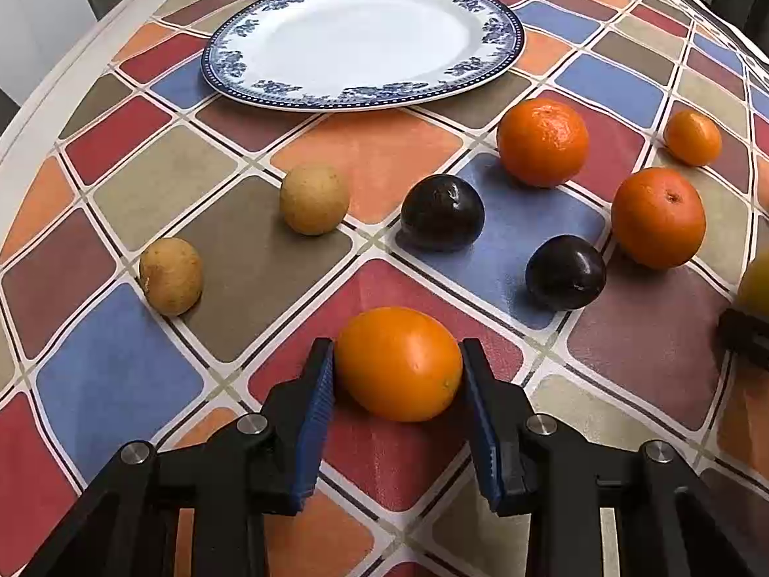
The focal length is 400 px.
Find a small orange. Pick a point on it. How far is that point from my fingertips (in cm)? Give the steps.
Where the fingertips would meet: pixel (395, 352), depth ~ 13.1 cm
Small orange: pixel (398, 362), depth ~ 9.7 cm
Ahead = object depth - fingertip depth = 9.7 - 13.1 = -3.4 cm
Right of the fingertips ~ 0.1 cm
Down from the fingertips ~ -0.6 cm
Total distance = sqrt(ahead**2 + right**2 + down**2) = sqrt((-3.4)**2 + 0.1**2 + (-0.6)**2) = 3.5 cm
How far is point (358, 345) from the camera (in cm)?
10.1
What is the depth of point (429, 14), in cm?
26.5
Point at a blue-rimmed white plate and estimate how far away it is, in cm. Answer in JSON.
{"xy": [369, 40], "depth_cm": 24.1}
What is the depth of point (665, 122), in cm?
20.1
